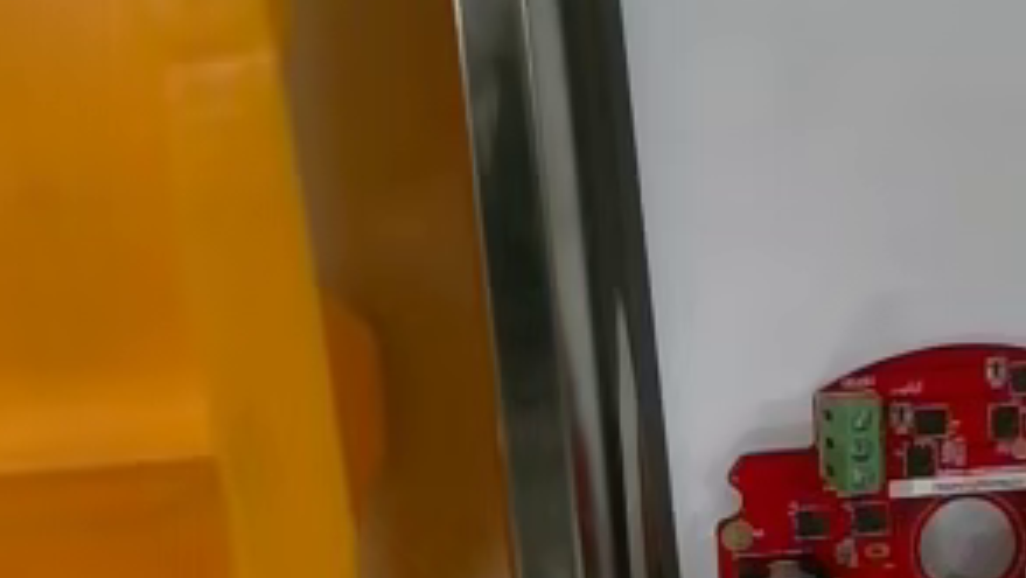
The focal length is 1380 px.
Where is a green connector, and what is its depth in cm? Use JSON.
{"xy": [849, 436], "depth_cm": 24.9}
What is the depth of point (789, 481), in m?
0.25
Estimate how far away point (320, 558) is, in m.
0.18
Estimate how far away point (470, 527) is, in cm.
25.5
